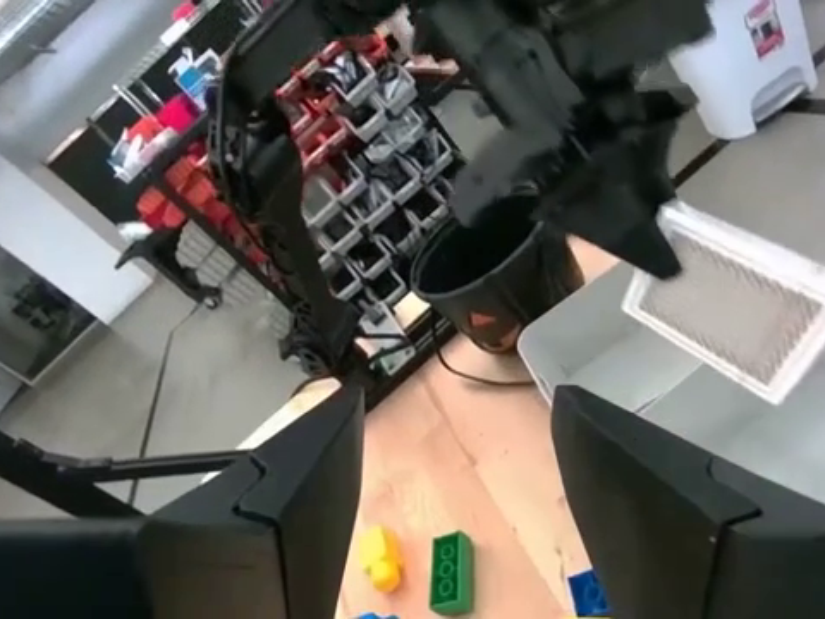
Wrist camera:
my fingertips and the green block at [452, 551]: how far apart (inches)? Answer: 17.1
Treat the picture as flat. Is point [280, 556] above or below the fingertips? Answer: below
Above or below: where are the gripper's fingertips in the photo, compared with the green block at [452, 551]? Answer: above
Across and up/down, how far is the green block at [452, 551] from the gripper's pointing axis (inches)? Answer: 1.3 right and 12.5 down
